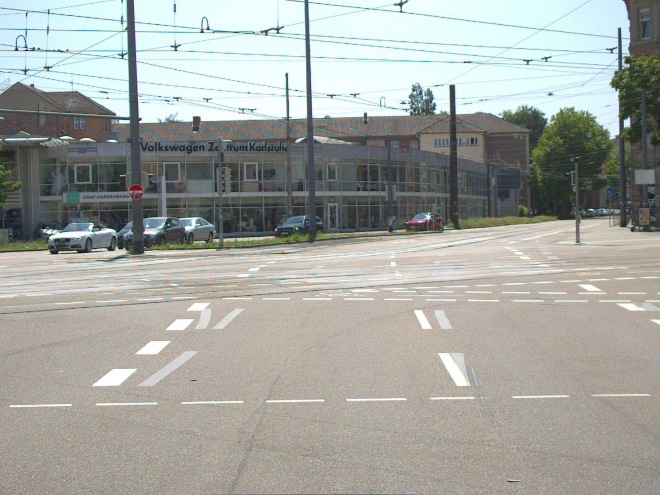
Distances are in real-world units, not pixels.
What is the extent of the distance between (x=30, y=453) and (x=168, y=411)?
7.16ft

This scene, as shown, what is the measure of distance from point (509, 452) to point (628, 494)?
60.1 inches

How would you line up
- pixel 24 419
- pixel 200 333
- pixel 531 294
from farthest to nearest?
1. pixel 531 294
2. pixel 200 333
3. pixel 24 419

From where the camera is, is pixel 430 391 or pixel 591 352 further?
pixel 591 352

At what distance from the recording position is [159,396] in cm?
1226

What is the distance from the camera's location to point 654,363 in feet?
49.2

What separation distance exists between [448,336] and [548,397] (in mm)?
5767

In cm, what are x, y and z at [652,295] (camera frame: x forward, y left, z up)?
(2489, -567, -84)

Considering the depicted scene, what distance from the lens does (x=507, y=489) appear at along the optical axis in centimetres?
811

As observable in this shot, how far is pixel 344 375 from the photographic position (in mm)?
13884

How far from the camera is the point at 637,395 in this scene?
484 inches

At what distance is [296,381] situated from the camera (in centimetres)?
1339

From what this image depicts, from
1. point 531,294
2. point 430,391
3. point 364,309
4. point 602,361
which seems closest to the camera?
point 430,391

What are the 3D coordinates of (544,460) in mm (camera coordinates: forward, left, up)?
(8903, -1350, -1329)

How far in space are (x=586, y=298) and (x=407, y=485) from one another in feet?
54.1

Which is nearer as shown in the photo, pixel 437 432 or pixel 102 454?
pixel 102 454

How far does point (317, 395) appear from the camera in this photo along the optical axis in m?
12.4

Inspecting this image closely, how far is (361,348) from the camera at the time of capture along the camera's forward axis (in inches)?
651

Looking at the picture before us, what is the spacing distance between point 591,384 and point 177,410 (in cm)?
402

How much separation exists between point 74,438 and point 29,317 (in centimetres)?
1085

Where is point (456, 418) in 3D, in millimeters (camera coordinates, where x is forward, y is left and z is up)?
(10971, -984, -1320)

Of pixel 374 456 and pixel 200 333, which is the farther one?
pixel 200 333

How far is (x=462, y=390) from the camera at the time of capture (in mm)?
12640
